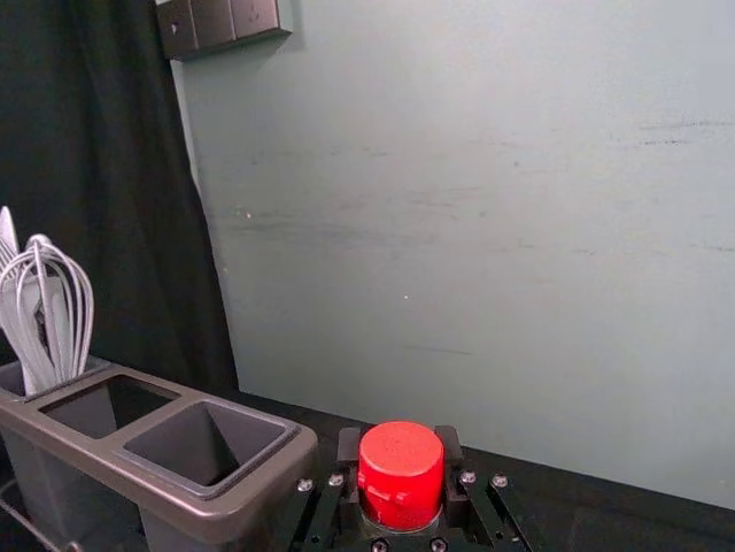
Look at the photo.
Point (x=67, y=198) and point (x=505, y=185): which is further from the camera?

I'd go with point (x=67, y=198).

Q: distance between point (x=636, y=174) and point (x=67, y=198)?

They're about 84.4 centimeters apart.

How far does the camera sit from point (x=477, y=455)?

Approximately 40.5 centimeters.

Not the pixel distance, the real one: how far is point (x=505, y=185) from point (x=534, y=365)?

The distance is about 27.5 centimeters.

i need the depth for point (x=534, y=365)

Around 68.6 centimeters.

